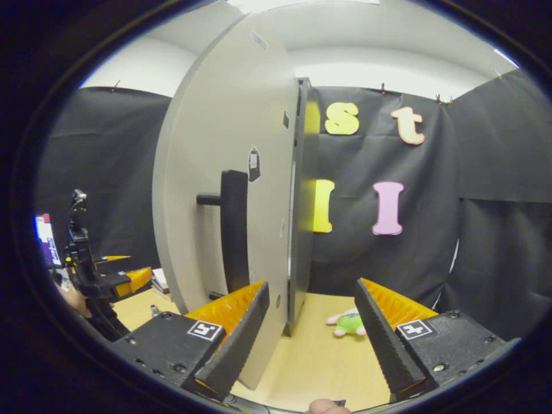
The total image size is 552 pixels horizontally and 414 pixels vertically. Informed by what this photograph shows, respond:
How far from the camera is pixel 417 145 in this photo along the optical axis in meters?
0.58

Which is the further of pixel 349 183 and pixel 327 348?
pixel 349 183

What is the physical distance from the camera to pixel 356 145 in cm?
70.1

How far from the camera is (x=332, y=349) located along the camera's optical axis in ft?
1.27

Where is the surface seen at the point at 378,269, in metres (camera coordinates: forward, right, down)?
(0.686, 0.449, 0.323)

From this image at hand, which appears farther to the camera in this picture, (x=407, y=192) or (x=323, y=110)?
(x=323, y=110)

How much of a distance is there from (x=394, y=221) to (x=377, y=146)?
1.234 feet

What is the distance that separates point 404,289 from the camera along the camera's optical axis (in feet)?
2.08

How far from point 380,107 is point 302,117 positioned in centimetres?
58.8

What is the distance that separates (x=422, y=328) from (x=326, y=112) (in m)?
0.92

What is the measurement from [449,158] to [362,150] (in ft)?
1.45

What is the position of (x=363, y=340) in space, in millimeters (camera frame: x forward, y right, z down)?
(406, 264, 513)

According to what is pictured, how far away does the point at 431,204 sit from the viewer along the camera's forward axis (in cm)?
57.9

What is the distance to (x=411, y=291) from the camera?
61.8 centimetres

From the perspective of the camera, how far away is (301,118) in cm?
36.1

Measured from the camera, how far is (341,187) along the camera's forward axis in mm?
740

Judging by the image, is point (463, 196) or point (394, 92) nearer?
point (463, 196)
